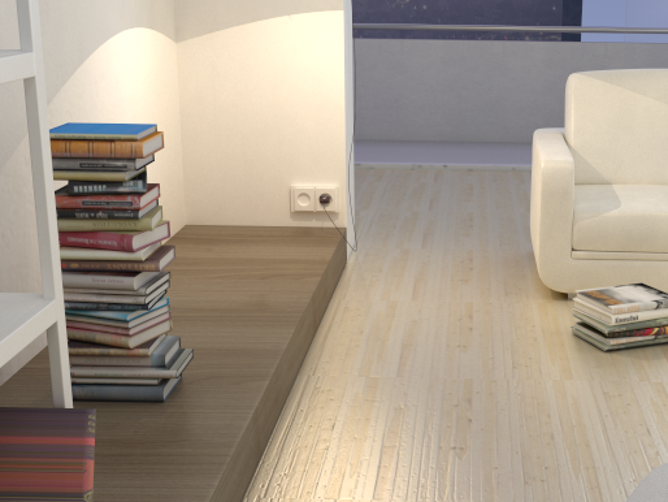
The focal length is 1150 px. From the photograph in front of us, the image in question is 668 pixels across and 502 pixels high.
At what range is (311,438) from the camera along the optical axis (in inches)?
126

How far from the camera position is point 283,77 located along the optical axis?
5.00m

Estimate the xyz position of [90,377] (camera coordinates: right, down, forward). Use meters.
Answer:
(-0.63, 0.33, 3.06)

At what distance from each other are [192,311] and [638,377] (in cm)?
147

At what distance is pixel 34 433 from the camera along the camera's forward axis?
7.54ft

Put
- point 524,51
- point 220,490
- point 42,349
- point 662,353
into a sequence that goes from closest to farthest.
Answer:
1. point 220,490
2. point 42,349
3. point 662,353
4. point 524,51

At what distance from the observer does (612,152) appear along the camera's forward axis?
4.89m

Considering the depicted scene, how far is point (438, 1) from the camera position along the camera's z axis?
13.1 metres

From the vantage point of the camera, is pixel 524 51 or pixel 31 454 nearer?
pixel 31 454

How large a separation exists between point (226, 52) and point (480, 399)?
2202 millimetres

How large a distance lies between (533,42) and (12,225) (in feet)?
19.2

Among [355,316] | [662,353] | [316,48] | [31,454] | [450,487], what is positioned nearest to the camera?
[31,454]

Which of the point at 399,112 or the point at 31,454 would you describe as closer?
the point at 31,454

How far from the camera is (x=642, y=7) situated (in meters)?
7.24

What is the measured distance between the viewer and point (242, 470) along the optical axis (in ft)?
9.23

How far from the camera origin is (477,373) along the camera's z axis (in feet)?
12.1

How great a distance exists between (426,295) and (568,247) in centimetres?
60

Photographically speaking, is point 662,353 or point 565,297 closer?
point 662,353

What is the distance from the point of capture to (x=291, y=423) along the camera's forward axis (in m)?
3.31

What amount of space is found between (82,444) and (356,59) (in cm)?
662

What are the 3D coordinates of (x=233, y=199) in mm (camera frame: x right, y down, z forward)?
(-436, -222, 5153)

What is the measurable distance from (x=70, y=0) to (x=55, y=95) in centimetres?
34

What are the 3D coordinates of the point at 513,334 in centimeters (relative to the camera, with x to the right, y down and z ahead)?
(64, 30, 409)
